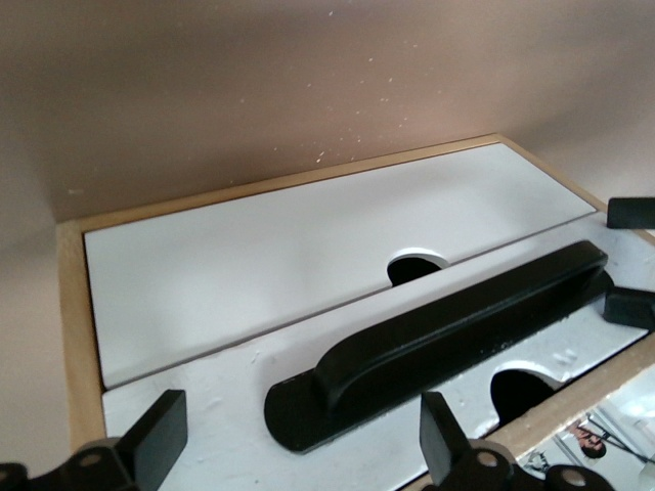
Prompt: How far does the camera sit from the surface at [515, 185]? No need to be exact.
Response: roughly 31 cm

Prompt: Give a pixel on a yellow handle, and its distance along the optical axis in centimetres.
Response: can't see any yellow handle

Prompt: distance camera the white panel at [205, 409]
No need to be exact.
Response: roughly 17 cm

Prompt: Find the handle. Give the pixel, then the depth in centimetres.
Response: [450, 327], 18 cm

